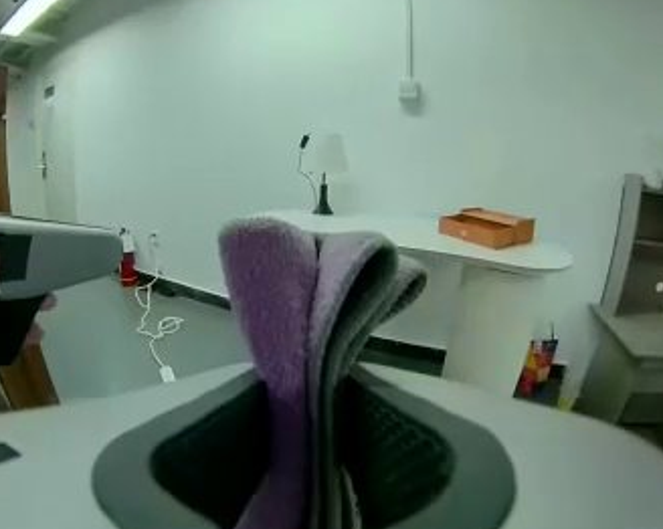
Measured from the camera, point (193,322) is 1.89 m away.
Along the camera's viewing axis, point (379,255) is 0.10 m out.
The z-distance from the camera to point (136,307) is 1.96 m.
